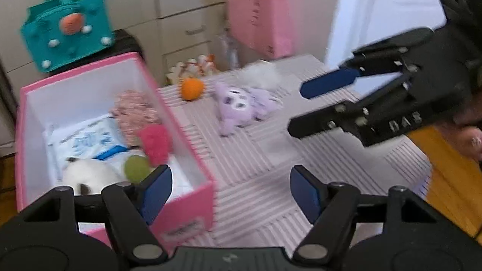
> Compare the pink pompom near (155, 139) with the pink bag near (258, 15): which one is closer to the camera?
I'd say the pink pompom.
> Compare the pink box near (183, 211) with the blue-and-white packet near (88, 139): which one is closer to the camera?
I'd say the pink box.
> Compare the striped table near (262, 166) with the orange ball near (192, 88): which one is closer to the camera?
I'd say the striped table.
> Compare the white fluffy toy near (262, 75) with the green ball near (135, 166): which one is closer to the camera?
I'd say the green ball.
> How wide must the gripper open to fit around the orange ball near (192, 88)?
Looks like 4.6 cm.
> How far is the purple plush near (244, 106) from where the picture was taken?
That's 46.4 cm.
